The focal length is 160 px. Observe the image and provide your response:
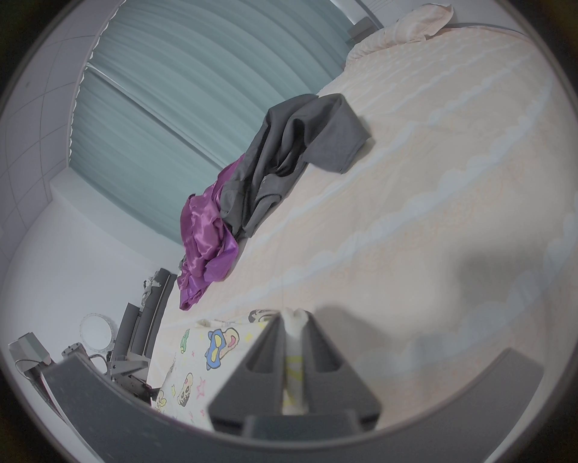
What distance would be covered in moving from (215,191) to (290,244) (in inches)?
7.44

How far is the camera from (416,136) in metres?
0.10

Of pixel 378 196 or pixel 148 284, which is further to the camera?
pixel 148 284

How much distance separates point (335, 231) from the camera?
12.6 cm

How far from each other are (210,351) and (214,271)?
143mm

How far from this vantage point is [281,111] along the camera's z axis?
205mm

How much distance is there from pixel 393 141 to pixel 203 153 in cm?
162.1

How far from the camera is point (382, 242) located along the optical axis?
0.09 m

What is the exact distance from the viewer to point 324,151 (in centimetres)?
16.7

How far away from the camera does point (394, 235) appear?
0.09 m

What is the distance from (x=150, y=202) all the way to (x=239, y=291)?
2261 mm

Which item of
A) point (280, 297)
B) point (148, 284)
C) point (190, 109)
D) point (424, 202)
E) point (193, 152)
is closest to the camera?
point (424, 202)

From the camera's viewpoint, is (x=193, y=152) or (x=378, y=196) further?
(x=193, y=152)

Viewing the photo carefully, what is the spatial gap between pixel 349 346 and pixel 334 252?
65 millimetres

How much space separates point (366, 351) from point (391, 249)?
0.196 ft

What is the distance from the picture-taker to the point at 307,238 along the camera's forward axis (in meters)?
0.15

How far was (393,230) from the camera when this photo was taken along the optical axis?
9.0 centimetres

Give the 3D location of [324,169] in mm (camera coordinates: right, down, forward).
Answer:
(44, -77, 182)

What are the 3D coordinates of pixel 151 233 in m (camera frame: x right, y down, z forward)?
(-2.050, 0.020, 1.868)

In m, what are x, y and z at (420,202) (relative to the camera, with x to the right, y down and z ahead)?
(0.086, -0.019, 0.082)

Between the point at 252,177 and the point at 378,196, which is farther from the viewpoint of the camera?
the point at 252,177

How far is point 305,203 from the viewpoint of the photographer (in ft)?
0.60

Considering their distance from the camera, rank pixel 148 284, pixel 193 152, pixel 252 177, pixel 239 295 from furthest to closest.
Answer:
pixel 148 284 → pixel 193 152 → pixel 252 177 → pixel 239 295
